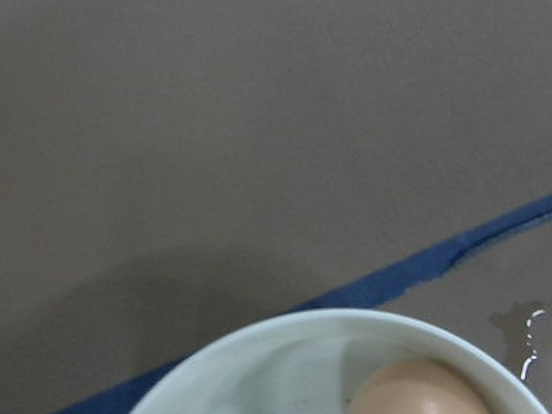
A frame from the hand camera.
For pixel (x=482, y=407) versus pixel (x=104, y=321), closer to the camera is pixel (x=482, y=407).
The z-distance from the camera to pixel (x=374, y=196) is 19.4 cm.
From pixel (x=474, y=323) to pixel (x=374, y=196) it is 5.0 cm.
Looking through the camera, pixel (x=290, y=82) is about 19.7 cm away.
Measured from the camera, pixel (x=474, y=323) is 19.1 cm away.
